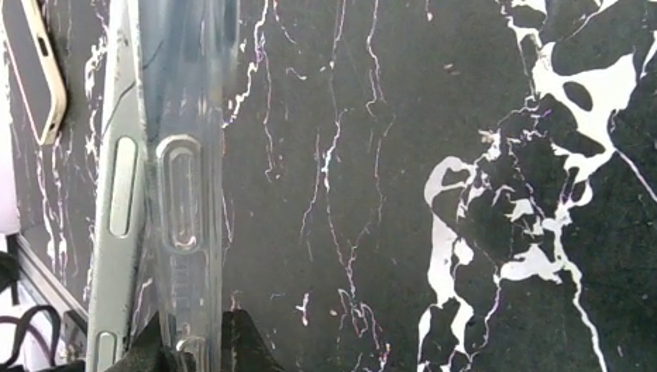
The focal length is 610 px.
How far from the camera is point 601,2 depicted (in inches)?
6.67

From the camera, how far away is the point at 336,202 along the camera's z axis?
25.0 centimetres

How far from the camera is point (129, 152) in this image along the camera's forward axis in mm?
96

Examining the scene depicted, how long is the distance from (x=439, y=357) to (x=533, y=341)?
0.124 ft

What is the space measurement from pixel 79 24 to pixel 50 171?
166 millimetres

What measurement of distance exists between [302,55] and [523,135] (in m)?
0.103

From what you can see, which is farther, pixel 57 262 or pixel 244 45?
pixel 57 262

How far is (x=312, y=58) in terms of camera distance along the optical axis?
0.827 feet

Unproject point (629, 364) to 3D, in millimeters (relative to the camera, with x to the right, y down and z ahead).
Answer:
(79, 48, 171)

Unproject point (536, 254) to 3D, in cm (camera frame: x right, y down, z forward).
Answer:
(6.0, 2.1, 18.8)

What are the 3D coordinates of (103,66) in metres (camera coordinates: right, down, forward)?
(-0.155, -0.082, 0.412)

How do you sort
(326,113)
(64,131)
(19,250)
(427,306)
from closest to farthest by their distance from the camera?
(427,306) < (326,113) < (64,131) < (19,250)

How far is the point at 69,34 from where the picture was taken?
17.91 inches

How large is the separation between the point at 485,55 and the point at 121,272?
0.437 ft

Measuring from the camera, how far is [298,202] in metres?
0.269

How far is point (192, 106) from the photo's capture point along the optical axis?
0.093 m

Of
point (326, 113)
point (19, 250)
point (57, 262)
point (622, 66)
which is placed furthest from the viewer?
point (19, 250)

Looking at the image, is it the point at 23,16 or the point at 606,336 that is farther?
the point at 23,16

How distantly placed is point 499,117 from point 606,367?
0.076 meters

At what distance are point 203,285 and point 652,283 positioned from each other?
0.390 ft

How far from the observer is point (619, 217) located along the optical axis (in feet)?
0.558

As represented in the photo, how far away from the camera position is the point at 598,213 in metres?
0.174

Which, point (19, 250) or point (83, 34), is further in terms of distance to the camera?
point (19, 250)
